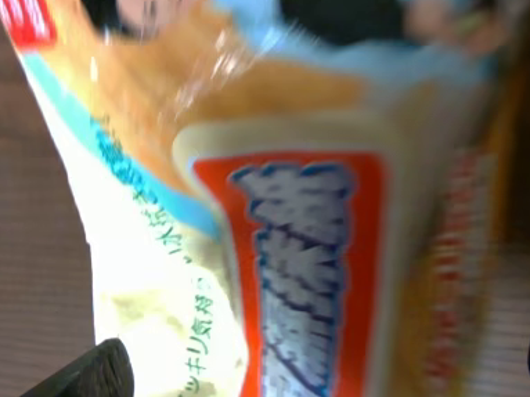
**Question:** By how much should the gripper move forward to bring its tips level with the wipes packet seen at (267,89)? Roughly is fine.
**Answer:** The axial distance from the jaws to the wipes packet seen at (267,89) is 1 cm.

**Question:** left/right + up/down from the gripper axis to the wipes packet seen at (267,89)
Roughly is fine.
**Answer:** To center the wipes packet seen at (267,89) on the tool axis, the gripper moves 1 cm left and 6 cm up.

